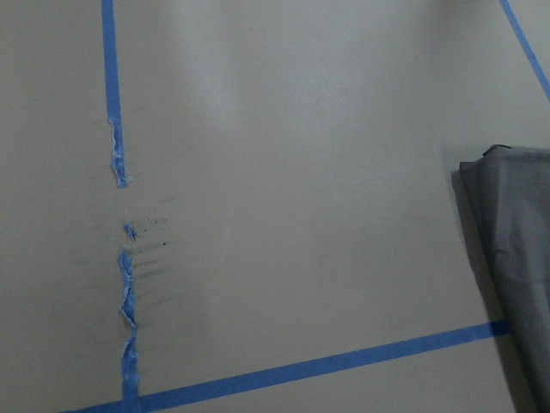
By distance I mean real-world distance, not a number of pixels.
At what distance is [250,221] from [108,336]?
0.120m

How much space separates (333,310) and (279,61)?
0.215 m

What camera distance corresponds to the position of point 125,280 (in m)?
0.266

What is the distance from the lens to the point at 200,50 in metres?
0.342

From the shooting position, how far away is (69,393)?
0.239m

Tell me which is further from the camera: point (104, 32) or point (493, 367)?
point (104, 32)

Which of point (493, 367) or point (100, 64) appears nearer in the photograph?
point (493, 367)

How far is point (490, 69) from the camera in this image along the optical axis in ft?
1.252

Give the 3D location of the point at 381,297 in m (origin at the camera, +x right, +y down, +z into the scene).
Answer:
(0.076, 0.063, 0.287)

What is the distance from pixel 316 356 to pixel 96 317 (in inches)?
5.72

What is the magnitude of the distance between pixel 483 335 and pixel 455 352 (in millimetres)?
27

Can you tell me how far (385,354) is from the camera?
0.895 feet

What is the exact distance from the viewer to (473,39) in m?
0.393

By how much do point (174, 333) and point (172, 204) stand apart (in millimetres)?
90

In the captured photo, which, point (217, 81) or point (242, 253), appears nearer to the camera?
point (242, 253)

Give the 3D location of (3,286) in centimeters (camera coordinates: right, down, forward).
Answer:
(-17.4, 4.9, 25.5)

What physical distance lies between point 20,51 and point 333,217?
0.281 m

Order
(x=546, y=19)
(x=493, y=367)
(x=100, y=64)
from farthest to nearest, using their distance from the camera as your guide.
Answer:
(x=546, y=19) → (x=100, y=64) → (x=493, y=367)

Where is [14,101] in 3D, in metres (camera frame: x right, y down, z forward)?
(-0.197, -0.081, 0.300)

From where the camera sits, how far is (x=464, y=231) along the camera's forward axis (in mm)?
315

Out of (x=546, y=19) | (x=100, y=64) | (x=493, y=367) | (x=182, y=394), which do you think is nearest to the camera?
(x=182, y=394)

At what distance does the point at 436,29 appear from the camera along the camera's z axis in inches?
15.39

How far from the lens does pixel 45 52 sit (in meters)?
0.319
